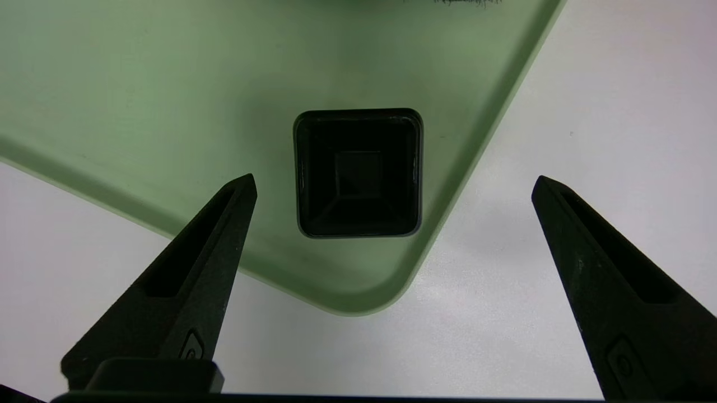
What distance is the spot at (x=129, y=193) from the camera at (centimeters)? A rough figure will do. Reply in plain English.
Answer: The z-distance from the camera to the spot at (x=129, y=193) is 20cm.
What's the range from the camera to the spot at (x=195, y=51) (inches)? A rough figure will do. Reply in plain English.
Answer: In camera coordinates, the spot at (x=195, y=51) has a depth of 7in.
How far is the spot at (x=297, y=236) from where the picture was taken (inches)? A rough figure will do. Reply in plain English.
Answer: The spot at (x=297, y=236) sits 8in from the camera.
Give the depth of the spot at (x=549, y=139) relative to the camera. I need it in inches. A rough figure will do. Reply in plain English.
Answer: The spot at (x=549, y=139) lies at roughly 7in from the camera.
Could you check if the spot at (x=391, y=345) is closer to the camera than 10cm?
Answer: No.
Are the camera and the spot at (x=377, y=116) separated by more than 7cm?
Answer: Yes.
